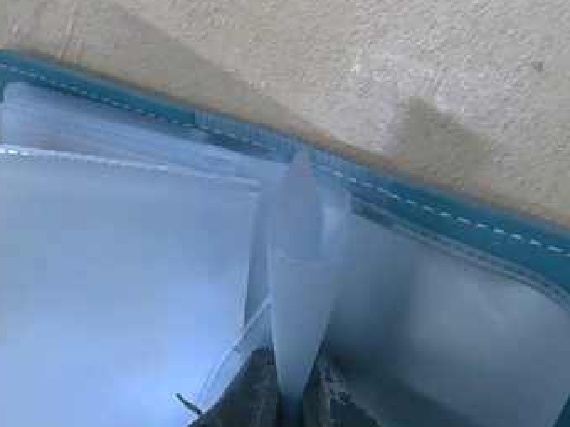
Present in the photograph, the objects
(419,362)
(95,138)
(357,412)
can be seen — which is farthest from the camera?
(95,138)

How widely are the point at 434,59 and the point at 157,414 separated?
9.8cm

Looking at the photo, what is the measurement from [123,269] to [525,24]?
0.297 feet

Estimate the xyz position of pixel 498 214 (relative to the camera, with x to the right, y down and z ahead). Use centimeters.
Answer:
(3.5, 0.0, 11.8)

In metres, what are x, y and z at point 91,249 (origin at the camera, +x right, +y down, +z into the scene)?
(-0.040, 0.008, 0.152)

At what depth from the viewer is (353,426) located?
96mm

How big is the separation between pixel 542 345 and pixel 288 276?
4.6 centimetres

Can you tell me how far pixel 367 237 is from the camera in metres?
0.131

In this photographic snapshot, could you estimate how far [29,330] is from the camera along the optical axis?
0.166 m

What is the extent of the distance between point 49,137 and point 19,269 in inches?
1.18

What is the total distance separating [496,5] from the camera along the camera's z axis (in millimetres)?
109

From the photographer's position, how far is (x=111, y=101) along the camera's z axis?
156mm

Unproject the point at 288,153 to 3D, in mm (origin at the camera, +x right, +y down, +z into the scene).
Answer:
(1, -11, 136)

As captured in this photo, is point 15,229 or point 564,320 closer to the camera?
point 564,320

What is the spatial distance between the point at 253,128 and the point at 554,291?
61 millimetres

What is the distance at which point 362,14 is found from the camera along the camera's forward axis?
0.398 ft

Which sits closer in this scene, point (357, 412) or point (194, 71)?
point (357, 412)

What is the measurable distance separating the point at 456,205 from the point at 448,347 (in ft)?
0.080

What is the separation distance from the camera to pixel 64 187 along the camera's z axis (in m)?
0.149

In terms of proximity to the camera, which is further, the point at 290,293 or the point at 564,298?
the point at 290,293

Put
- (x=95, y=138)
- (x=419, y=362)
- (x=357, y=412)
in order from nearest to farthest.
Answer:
(x=357, y=412) → (x=419, y=362) → (x=95, y=138)

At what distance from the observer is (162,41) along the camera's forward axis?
0.146 meters

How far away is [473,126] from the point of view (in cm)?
11.7
